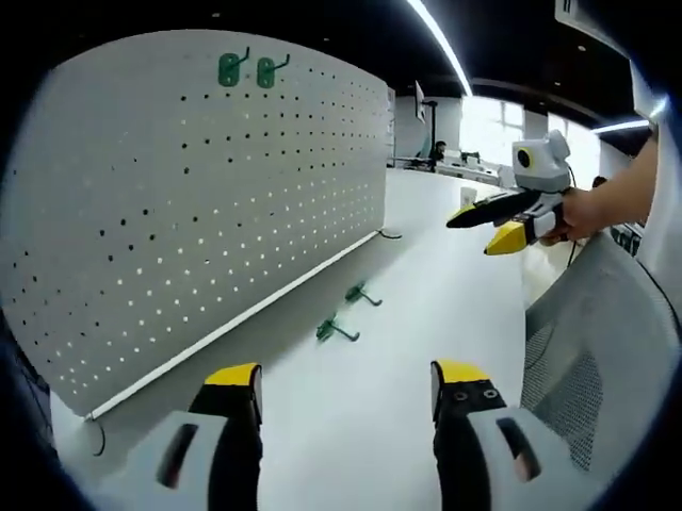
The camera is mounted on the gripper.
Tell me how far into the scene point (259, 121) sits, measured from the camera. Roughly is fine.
Around 21 centimeters.
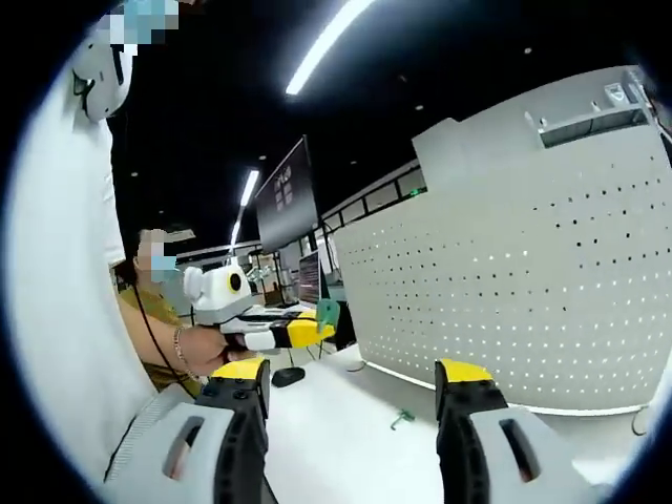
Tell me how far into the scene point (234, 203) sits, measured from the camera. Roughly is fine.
Around 382 centimeters.
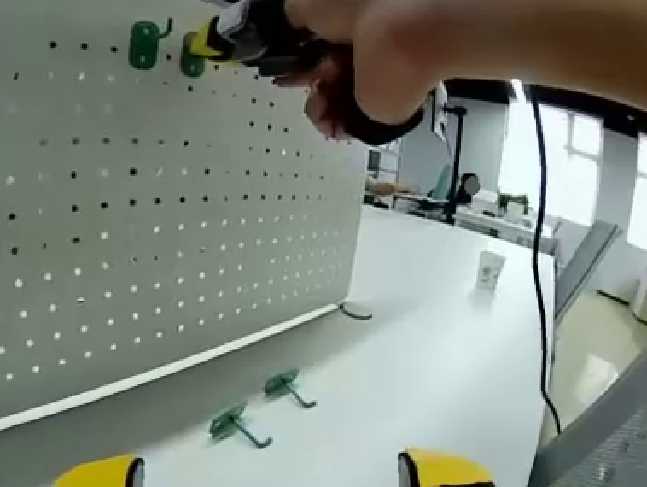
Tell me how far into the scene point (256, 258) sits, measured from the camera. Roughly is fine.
Around 41 centimeters.
